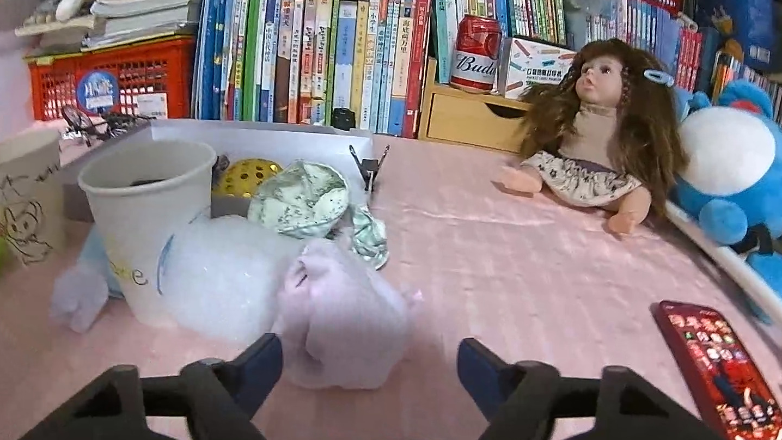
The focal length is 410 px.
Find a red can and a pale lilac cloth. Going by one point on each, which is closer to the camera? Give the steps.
Red can: at (480, 36), depth ≈ 50.6 cm
Pale lilac cloth: at (340, 325), depth ≈ 16.1 cm
Depths: 16.1 < 50.6
Closer: pale lilac cloth
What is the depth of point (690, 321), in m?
0.24
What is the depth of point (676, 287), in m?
0.30
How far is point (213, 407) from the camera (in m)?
0.07
